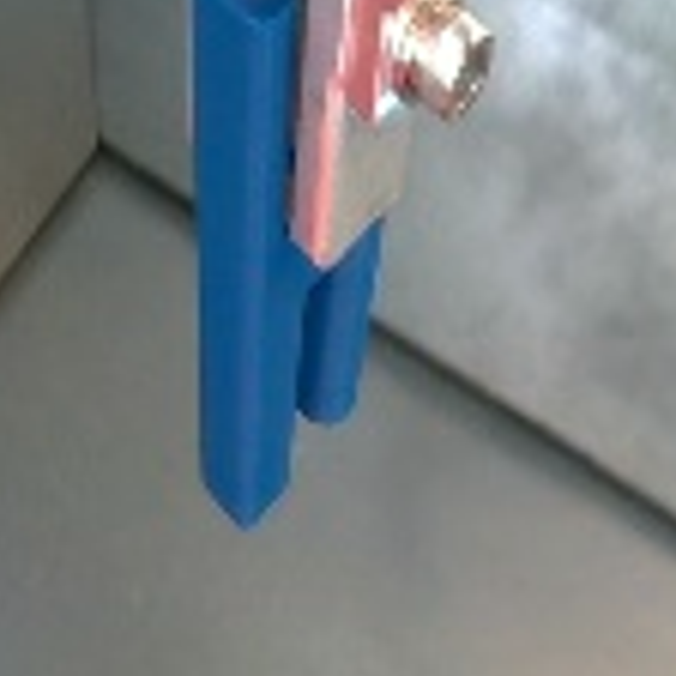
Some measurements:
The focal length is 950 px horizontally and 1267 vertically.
**Question:** Now find how far the point at (636, 594) is from the point at (178, 449).
(1) 1 in (2) 2 in (3) 4 in (4) 7 in
**Answer:** 4

**Question:** Now find how far the point at (666, 232) is from the point at (153, 3).
(1) 9 in (2) 14 in
**Answer:** 1

**Question:** Now find how far the point at (172, 172) is from the point at (69, 636).
(1) 3 in (2) 29 in (3) 7 in (4) 14 in
**Answer:** 3

**Question:** Quick one: depth of the point at (172, 172)?
(1) 9 in (2) 17 in
**Answer:** 2

**Question:** Please report the distance between the lens and the point at (522, 564).
(1) 7 in (2) 15 in (3) 32 in
**Answer:** 2

